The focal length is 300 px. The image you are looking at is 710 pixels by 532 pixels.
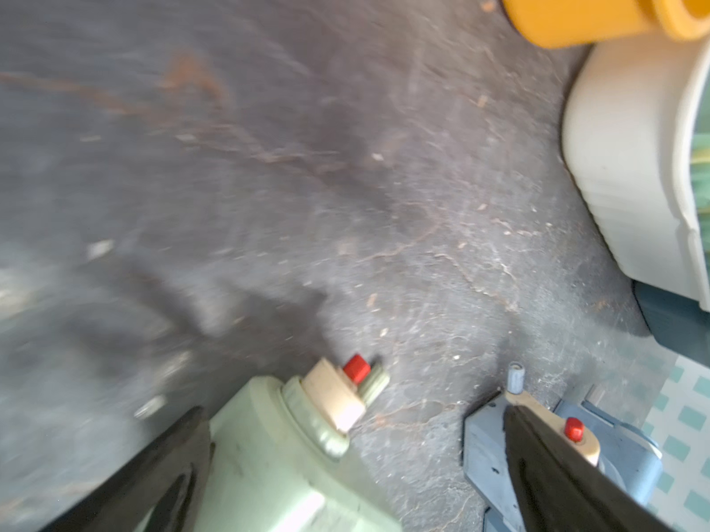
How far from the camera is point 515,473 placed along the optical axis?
3.47 inches

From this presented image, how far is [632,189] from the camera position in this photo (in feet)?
0.57

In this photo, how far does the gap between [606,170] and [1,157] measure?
26.3 centimetres

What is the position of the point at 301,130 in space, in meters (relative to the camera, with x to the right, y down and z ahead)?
(-0.020, -0.049, 0.113)

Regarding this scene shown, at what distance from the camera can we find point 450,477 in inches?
9.63

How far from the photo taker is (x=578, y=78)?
178 millimetres

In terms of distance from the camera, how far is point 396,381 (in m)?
0.18

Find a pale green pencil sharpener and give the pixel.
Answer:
(274,460)

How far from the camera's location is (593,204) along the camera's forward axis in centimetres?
21.3

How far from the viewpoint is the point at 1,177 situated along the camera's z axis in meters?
0.08

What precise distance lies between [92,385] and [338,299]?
0.09 m

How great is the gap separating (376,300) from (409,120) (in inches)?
3.26

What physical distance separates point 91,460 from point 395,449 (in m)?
0.16

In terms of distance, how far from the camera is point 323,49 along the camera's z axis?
0.356 ft

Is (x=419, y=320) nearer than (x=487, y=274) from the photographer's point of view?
Yes

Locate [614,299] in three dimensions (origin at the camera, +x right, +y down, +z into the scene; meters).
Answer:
(0.278, 0.033, 0.321)

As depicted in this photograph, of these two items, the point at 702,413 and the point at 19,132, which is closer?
the point at 19,132

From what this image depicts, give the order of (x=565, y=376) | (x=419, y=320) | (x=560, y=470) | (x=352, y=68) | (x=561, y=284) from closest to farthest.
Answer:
(x=560, y=470) < (x=352, y=68) < (x=419, y=320) < (x=561, y=284) < (x=565, y=376)
